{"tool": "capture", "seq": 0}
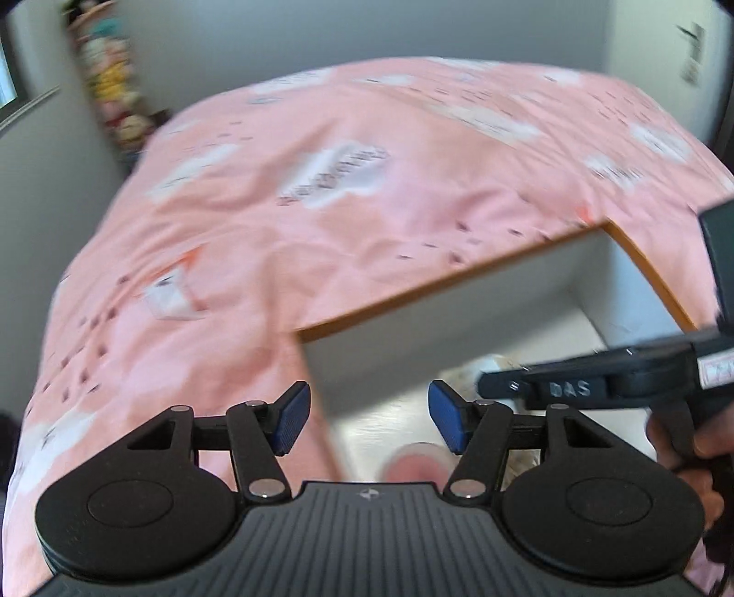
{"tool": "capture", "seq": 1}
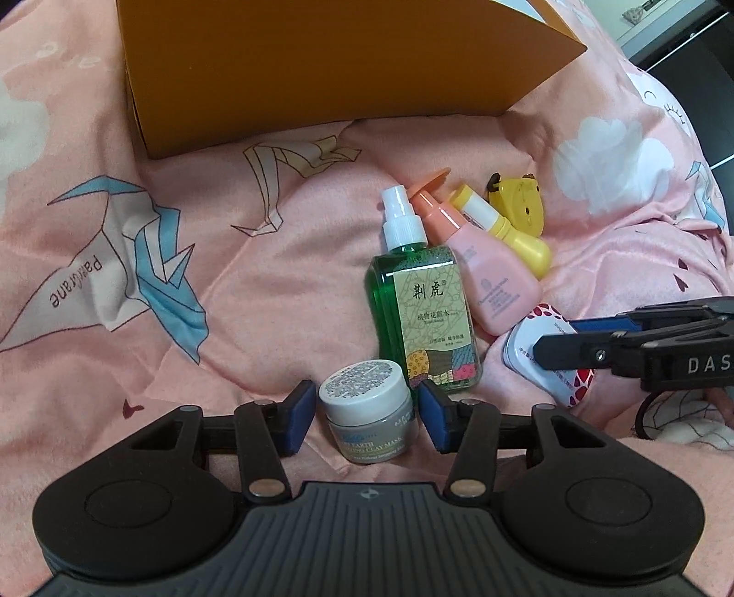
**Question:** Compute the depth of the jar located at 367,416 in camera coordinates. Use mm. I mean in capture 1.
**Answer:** 124

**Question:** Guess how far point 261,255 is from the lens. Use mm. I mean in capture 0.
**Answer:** 365

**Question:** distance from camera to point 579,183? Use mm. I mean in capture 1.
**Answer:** 235

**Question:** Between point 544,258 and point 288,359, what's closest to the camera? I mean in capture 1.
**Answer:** point 288,359

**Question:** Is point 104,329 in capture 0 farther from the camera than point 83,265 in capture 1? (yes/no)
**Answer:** Yes.

